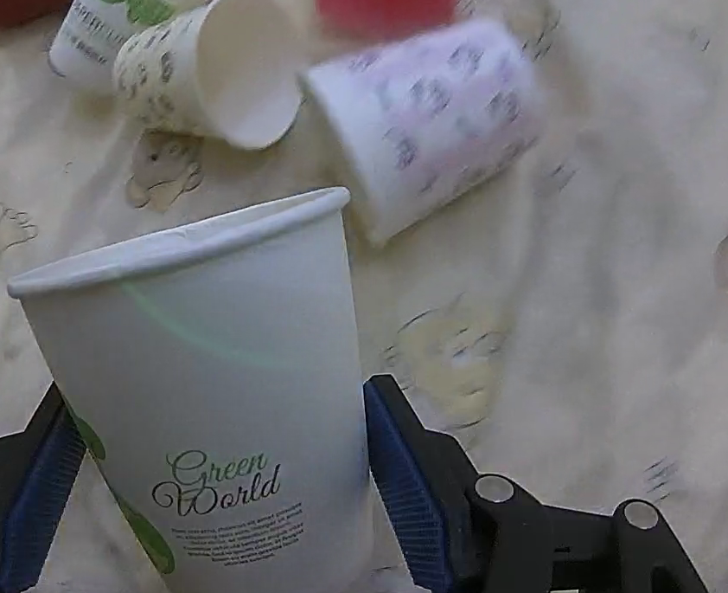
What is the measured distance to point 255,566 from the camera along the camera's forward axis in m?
0.093

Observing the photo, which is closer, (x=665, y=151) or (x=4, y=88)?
(x=665, y=151)

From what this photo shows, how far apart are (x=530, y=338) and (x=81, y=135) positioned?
10.65 inches

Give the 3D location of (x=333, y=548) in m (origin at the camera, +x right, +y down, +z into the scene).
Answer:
(-0.004, 0.052, 0.102)

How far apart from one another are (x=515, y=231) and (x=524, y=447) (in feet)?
0.261

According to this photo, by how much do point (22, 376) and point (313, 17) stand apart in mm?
240

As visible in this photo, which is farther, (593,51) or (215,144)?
(215,144)

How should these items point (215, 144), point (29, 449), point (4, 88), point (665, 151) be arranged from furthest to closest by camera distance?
point (4, 88)
point (215, 144)
point (665, 151)
point (29, 449)

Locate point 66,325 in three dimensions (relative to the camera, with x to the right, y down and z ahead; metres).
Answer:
(-0.046, 0.005, 0.074)

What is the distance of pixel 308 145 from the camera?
0.231m

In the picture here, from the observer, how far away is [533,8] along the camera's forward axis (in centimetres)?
20.5

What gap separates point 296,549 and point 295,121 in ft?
0.628

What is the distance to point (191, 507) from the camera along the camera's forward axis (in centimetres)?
8.6

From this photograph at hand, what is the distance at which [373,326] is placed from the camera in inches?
8.15

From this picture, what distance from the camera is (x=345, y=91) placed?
153 millimetres

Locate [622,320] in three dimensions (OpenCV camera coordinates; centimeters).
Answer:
(9.6, 1.0, 18.0)

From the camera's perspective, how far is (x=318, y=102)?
15.5 centimetres

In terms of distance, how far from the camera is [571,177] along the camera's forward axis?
0.196m

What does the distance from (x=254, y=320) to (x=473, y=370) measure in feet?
0.430

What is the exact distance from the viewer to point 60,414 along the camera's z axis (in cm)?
8.8

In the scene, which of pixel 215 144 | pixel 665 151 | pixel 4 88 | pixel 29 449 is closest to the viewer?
pixel 29 449

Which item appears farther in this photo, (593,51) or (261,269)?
(593,51)
